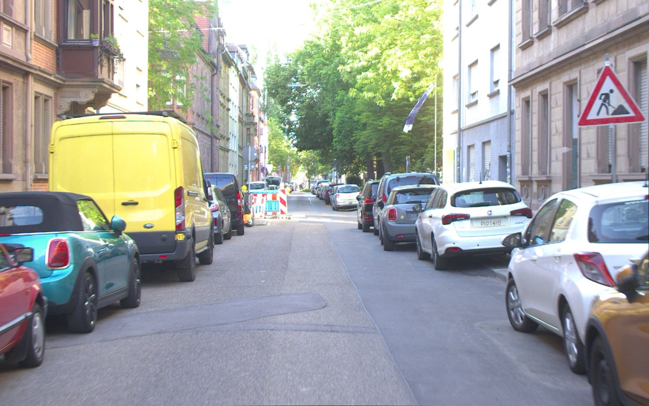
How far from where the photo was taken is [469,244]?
19551mm

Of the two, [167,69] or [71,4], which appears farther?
[167,69]

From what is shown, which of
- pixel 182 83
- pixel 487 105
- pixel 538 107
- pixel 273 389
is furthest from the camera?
pixel 182 83

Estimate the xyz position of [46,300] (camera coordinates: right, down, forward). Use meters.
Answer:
(-2.29, 0.84, 9.61)

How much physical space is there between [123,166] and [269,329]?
570cm

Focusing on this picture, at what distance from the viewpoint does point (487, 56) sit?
124 feet

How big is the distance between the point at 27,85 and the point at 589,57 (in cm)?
1223

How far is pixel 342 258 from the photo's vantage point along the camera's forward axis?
903 inches

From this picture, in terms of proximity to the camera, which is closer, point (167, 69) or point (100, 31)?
point (100, 31)

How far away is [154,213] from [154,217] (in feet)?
0.25

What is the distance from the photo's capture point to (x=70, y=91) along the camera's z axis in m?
30.0

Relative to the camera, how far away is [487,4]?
127ft

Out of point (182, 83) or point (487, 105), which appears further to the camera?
point (182, 83)

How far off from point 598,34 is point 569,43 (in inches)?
108

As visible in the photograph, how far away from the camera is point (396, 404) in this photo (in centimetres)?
807

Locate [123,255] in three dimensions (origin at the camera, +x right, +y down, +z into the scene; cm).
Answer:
(-219, 62, 1271)

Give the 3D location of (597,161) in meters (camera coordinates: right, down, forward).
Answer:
(5.50, -0.74, 23.17)

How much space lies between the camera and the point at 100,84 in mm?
29912

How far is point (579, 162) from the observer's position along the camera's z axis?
82.1 feet

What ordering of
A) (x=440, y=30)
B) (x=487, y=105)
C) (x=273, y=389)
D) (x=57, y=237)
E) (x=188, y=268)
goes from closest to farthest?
(x=273, y=389), (x=57, y=237), (x=188, y=268), (x=487, y=105), (x=440, y=30)

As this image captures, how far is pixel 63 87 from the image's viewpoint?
1160 inches

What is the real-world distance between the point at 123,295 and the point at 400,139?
59.9 metres

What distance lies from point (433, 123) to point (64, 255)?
202 ft
